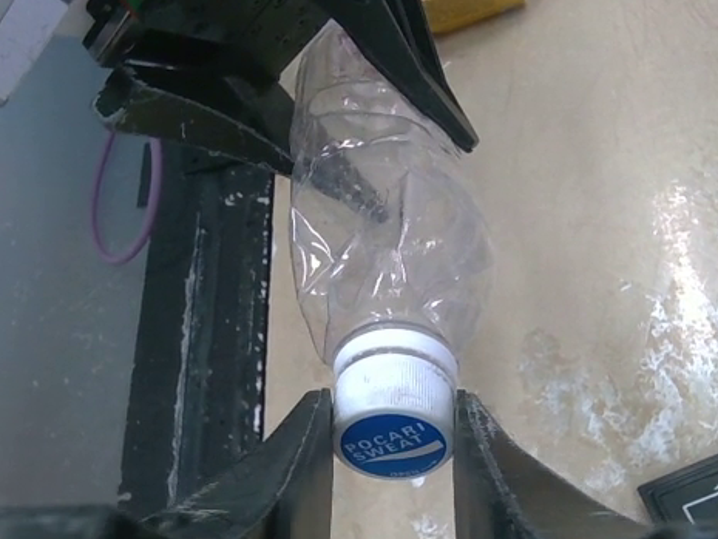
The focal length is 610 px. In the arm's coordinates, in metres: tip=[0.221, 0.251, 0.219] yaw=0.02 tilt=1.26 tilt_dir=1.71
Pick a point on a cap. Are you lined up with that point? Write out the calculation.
Cap: at (397, 374)
Spot straight below the gripper: (395, 406)
Gap right in the image ≈ 0.006 m
Gap up in the image ≈ 0.004 m
Image right, in the arm's axes = (cos(yaw), sin(yaw)) = (cos(0.02), sin(0.02)) = (1.000, 0.020)
Image up, in the arm's axes = (-sin(yaw), cos(yaw)) = (-0.020, 1.000)
Move = gap right · image right + gap up · image up = 0.006 · (1.000, 0.020) + 0.004 · (-0.020, 1.000) = (0.006, 0.004) m
New position = tip + move = (0.221, 0.251) + (0.006, 0.004) = (0.227, 0.255) m
Distance to move = √(0.006² + 0.004²) = 0.007 m
Lined up (within 0.02 m)? 0.007 < 0.02, so yes
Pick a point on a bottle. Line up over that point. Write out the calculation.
Bottle: at (391, 246)
Spot straight below the gripper: (395, 406)
Gap right in the image ≈ 0.000 m
Gap up in the image ≈ 0.043 m
Image right, in the arm's axes = (cos(yaw), sin(yaw)) = (cos(0.02), sin(0.02)) = (1.000, 0.020)
Image up, in the arm's axes = (-sin(yaw), cos(yaw)) = (-0.020, 1.000)
Move = gap right · image right + gap up · image up = 0.000 · (1.000, 0.020) + 0.043 · (-0.020, 1.000) = (-0.001, 0.043) m
New position = tip + move = (0.221, 0.251) + (-0.001, 0.043) = (0.220, 0.294) m
Distance to move = √((-0.001)² + 0.043²) = 0.043 m
Lined up already (within 0.02 m)? 0.043 ≥ 0.02, so no
